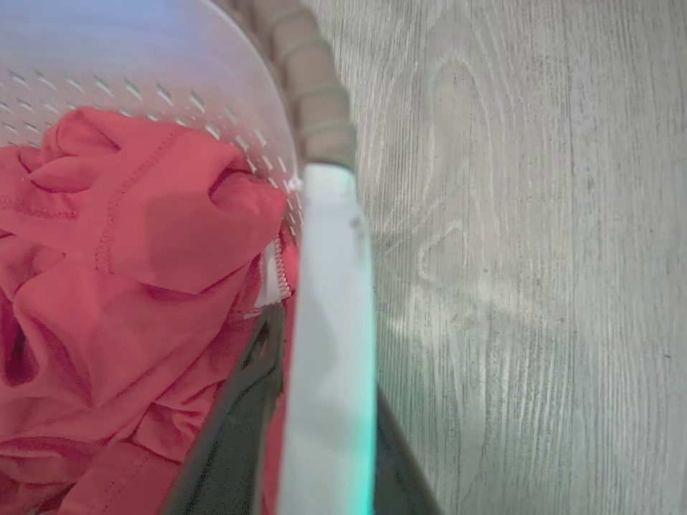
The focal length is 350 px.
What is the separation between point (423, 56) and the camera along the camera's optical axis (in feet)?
0.78

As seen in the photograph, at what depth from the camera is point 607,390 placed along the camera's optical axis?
21.4cm

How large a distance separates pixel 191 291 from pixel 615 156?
0.25 meters

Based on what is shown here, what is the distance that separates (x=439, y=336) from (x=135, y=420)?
16.6 centimetres

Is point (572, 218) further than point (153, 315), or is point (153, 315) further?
point (572, 218)

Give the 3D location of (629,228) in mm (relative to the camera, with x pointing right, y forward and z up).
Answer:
(166, 224, 17)

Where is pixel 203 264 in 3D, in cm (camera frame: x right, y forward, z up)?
(-5.0, 12.1, -0.2)

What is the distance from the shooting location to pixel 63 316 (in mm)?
125

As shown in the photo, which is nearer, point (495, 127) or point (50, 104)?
point (50, 104)

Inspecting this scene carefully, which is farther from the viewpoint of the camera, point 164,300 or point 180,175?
point 164,300

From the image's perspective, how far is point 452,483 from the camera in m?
0.21

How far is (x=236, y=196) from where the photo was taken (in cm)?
12.1

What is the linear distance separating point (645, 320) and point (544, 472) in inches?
4.07

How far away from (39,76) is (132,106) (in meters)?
0.04

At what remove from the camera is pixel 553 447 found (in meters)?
0.21

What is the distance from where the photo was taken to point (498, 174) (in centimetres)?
22.9

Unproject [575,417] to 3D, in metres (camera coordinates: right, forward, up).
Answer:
(0.130, 0.213, -0.090)

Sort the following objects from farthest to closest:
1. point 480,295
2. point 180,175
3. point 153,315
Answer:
1. point 480,295
2. point 153,315
3. point 180,175

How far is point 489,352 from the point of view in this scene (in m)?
0.22

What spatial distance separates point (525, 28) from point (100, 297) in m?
0.29

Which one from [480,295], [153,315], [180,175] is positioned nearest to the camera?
[180,175]

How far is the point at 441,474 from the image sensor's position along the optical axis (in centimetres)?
20.9

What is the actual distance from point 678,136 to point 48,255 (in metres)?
0.35
